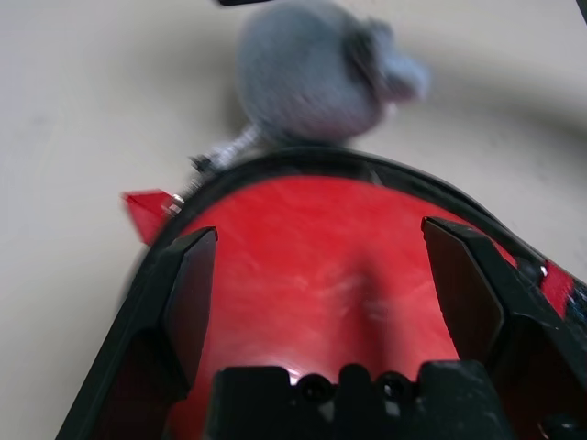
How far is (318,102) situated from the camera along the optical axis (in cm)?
17.4

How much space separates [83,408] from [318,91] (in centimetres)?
15.2

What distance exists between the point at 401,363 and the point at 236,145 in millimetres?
132

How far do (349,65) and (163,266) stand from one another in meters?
0.12

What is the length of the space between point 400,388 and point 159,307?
0.169 ft

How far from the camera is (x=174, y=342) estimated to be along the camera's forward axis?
0.263 ft

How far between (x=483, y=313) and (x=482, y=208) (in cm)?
11.8

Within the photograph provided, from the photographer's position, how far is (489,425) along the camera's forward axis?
2.08 inches

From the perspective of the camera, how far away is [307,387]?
0.06 meters

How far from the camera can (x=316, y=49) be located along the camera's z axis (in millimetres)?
166

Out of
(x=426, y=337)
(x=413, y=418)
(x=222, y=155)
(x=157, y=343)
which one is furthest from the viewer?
(x=222, y=155)

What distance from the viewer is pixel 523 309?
0.07 metres

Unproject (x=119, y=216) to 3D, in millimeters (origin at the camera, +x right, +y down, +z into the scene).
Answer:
(-77, -2, 160)

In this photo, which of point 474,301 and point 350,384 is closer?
point 350,384

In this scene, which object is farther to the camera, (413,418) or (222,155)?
(222,155)

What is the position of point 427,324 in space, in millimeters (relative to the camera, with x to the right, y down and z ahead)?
(50, 38, 134)

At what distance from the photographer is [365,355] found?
0.13 metres

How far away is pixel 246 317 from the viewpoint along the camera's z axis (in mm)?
128

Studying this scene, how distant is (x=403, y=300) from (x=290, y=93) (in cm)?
10.9

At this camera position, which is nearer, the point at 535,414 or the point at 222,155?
the point at 535,414

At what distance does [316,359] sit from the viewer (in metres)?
0.12

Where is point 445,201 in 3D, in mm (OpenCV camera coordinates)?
(73, -10, 174)

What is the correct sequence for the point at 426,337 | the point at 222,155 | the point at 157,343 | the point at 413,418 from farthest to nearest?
the point at 222,155, the point at 426,337, the point at 157,343, the point at 413,418
